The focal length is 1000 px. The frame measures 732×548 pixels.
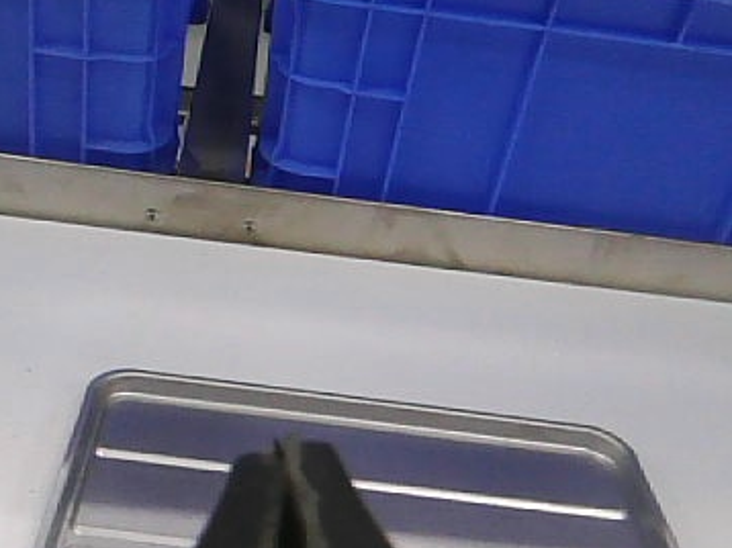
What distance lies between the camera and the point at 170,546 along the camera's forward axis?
358 millimetres

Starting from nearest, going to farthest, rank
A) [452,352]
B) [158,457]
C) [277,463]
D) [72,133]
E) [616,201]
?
[277,463] → [158,457] → [452,352] → [72,133] → [616,201]

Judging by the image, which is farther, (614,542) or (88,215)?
(88,215)

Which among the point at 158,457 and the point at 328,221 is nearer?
the point at 158,457

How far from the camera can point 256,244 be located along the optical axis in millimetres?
593

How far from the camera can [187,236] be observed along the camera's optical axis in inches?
23.09

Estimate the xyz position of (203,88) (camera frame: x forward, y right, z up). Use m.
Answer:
(0.669, -0.109, 0.125)

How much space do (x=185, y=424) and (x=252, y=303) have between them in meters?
0.117

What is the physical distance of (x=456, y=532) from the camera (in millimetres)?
394

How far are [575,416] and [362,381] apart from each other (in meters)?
0.100

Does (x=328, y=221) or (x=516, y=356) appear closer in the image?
(x=516, y=356)

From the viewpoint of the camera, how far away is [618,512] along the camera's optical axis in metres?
0.425

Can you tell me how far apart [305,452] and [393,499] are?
30.4 centimetres

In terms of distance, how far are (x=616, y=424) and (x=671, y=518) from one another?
0.063 metres

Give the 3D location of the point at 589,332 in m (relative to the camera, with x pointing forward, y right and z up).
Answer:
(0.564, 0.121, -0.031)

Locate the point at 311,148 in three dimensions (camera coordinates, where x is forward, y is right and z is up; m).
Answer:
(0.575, -0.031, 0.072)

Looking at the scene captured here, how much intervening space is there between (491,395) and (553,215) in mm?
159

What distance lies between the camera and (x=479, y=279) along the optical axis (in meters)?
0.595

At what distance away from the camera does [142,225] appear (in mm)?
581

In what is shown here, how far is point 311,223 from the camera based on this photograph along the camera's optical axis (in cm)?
59.0

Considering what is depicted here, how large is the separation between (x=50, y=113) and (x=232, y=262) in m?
0.132

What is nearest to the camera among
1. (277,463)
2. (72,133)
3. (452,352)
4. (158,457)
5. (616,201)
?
(277,463)

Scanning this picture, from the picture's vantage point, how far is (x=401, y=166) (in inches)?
22.96
